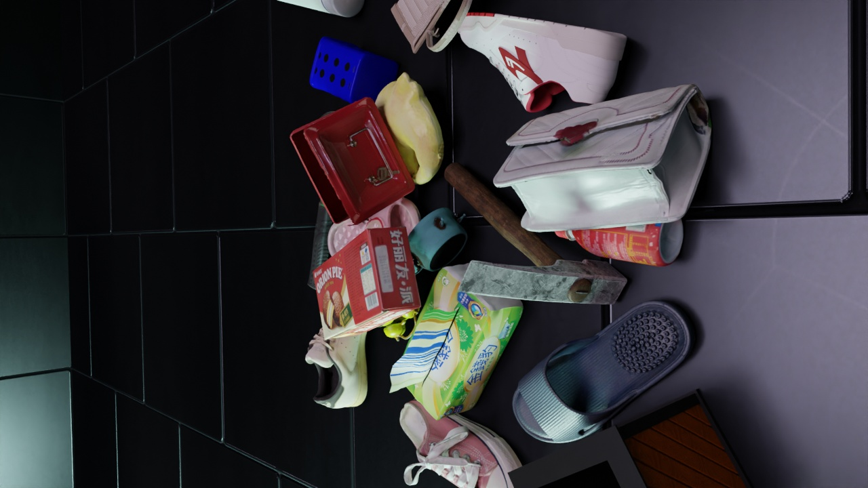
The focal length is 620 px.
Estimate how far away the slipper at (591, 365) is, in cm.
70.7
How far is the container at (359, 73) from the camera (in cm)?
99.4
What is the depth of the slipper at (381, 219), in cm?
99.3
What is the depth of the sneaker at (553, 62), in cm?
75.8
